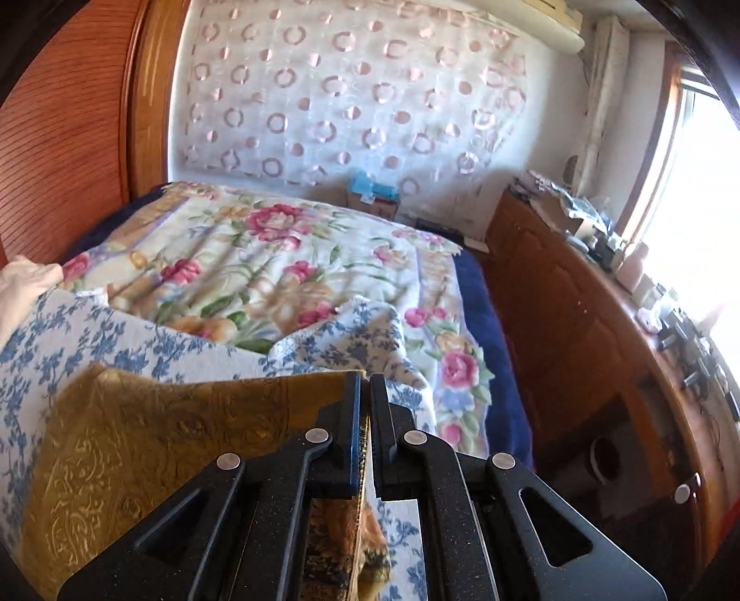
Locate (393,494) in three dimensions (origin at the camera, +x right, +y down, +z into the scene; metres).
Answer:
(0.008, 0.050, 0.063)

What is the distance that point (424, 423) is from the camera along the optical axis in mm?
242

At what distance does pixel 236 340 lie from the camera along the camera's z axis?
0.58 meters

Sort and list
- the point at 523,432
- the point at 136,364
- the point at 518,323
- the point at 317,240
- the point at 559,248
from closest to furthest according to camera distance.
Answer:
the point at 136,364, the point at 523,432, the point at 317,240, the point at 559,248, the point at 518,323

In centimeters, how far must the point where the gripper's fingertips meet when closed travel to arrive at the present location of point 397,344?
42.2

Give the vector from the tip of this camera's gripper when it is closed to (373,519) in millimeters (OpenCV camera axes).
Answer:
(6, 117, 33)

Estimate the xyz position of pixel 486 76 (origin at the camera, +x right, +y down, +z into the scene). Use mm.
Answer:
(764, -1422, 1203)

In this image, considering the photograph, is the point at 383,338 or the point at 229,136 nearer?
the point at 383,338

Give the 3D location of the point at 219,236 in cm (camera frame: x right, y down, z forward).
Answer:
(-49.0, -24.0, 86.4)

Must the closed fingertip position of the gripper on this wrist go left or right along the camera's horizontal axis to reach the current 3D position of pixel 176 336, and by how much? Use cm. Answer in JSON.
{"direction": "left", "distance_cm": 19.4}

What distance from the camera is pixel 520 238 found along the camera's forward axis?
148.8 centimetres

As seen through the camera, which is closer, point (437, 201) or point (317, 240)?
point (317, 240)

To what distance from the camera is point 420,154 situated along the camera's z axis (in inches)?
63.83

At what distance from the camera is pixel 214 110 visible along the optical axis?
1408mm

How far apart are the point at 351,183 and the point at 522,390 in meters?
1.55

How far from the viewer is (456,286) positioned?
97.4 cm

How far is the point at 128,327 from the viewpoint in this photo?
232 millimetres

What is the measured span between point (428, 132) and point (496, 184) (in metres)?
0.60

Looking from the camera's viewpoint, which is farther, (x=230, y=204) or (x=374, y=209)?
(x=374, y=209)

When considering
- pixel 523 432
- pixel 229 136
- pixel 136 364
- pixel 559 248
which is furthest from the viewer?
pixel 229 136

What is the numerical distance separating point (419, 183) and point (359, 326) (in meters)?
1.45

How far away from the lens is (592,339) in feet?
2.79

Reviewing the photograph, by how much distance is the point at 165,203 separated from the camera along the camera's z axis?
0.89m

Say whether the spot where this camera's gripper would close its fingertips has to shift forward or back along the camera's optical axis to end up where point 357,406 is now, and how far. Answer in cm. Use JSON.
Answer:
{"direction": "back", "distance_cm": 3.7}

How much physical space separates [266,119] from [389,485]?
6.602 feet

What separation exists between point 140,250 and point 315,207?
734mm

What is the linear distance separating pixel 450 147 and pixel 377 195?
1.937ft
